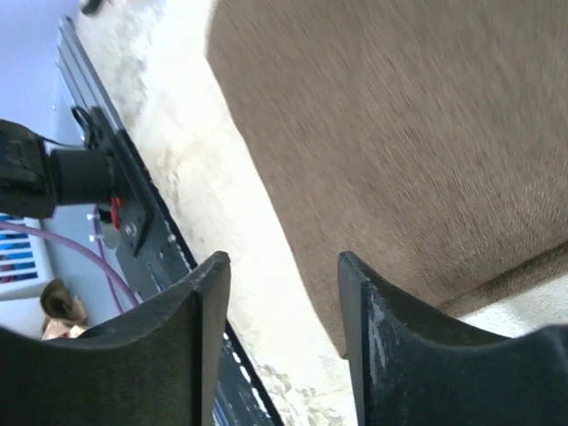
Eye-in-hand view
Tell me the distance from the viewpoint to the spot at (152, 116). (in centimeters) Looks like 38 cm.
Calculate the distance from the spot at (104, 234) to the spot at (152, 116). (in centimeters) Straight line: 20 cm.
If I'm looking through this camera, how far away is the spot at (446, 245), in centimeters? 17 cm from the camera.
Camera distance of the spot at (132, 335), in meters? Approximately 0.07 m.
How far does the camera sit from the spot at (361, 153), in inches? That's 8 in.
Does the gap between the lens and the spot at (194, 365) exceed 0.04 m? Yes
